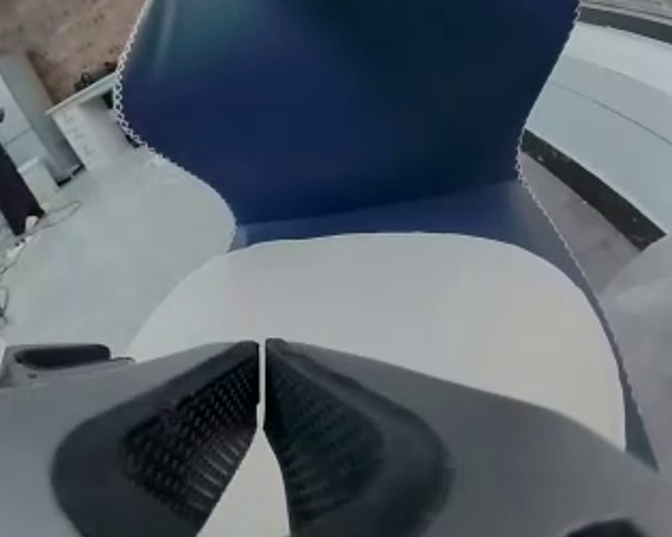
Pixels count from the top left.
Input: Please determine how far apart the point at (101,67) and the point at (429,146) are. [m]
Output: roughly 3.869m
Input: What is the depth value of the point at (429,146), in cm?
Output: roughly 32.3cm
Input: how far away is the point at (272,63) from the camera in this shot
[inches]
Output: roughly 10.2in
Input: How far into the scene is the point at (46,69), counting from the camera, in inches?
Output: roughly 88.2in
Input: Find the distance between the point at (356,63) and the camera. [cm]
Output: roughly 26.0cm
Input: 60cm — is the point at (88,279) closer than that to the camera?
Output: nope
